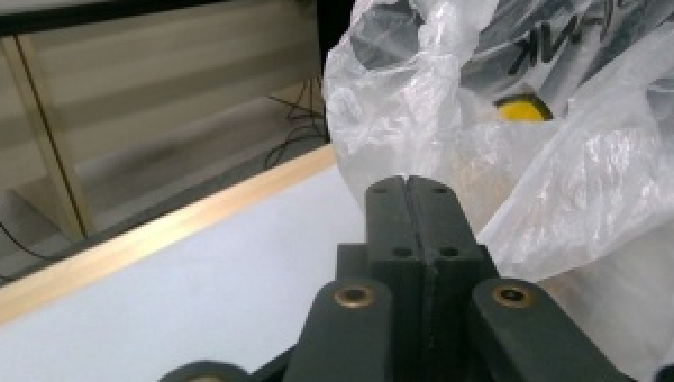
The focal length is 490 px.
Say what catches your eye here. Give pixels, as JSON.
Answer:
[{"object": "black lettering", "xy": [569, 30]}]

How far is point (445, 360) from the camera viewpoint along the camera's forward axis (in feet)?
0.270

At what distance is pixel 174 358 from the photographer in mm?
325

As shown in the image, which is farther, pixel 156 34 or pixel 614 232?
pixel 156 34

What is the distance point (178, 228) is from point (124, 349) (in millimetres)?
160

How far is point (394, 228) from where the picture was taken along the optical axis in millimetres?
93

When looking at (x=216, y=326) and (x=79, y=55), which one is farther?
(x=79, y=55)

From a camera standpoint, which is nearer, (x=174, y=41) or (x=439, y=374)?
(x=439, y=374)

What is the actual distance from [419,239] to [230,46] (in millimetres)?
1783

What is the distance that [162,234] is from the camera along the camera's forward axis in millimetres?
468

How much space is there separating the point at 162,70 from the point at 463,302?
5.437 ft

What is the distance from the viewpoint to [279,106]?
8.150ft

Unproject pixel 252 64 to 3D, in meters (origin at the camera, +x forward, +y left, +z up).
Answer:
(1.848, 0.315, 0.478)

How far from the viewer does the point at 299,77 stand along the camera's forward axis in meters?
2.056

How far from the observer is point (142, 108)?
1.573 m

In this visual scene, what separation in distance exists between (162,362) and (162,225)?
188 millimetres

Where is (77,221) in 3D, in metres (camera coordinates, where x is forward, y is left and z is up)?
(1.534, 0.797, -0.093)

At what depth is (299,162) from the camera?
1.931 feet
